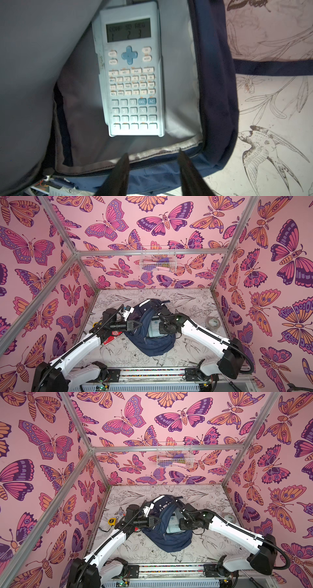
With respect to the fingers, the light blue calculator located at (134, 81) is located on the left.
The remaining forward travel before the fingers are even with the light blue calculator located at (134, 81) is 7.5 cm.
